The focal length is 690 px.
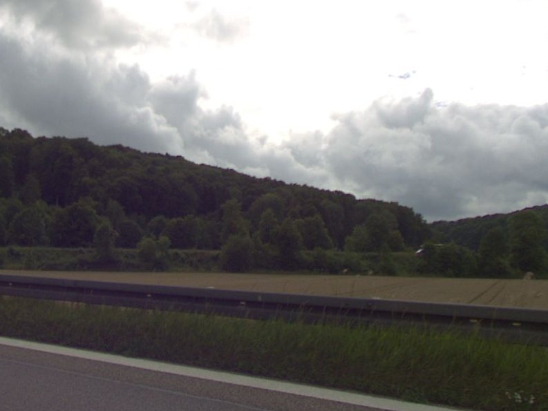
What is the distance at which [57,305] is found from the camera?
29.8ft

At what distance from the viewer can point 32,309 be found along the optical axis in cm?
897

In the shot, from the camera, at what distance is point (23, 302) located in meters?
9.43

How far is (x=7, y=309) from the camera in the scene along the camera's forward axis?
8.96 metres

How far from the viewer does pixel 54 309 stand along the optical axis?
8.75 meters

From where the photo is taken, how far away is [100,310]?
28.2 ft

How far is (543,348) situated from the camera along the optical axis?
6105 mm

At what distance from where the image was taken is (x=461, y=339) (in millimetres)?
6228
